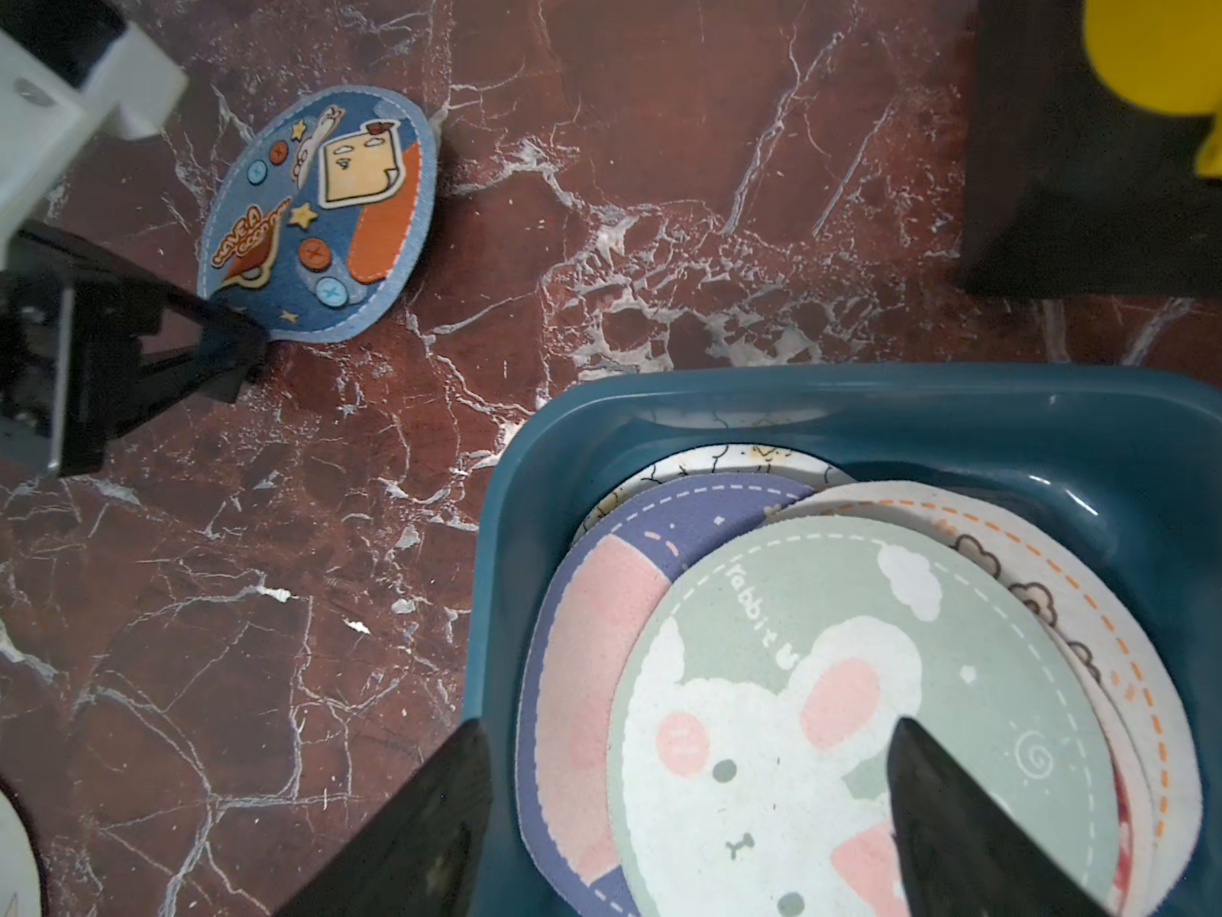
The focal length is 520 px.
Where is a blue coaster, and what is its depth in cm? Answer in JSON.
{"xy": [323, 205], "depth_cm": 26.3}
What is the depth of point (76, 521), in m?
0.303
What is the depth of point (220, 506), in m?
0.286
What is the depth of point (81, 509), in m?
0.304
